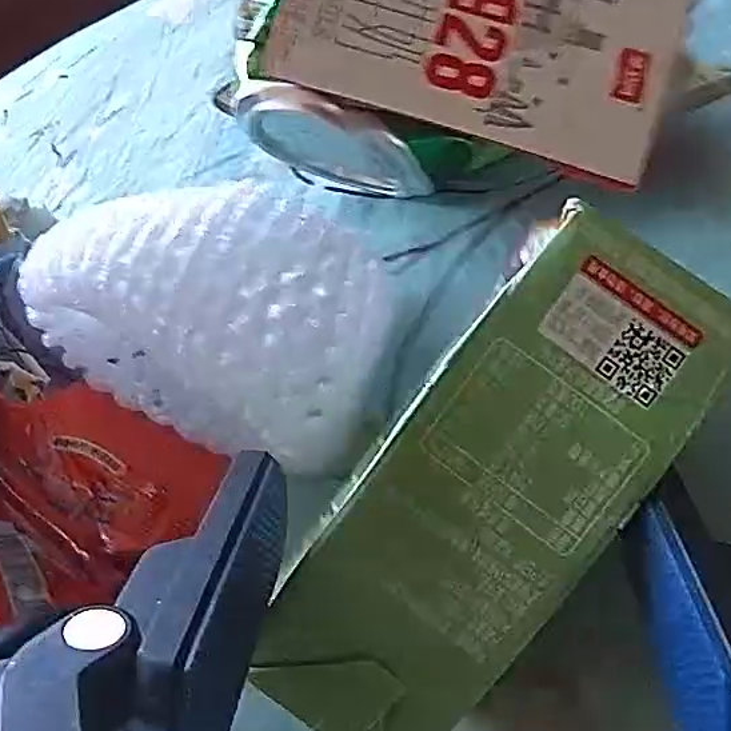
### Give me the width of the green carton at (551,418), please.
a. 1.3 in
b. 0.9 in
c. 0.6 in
a

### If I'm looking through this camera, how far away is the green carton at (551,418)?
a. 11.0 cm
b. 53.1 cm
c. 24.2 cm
a

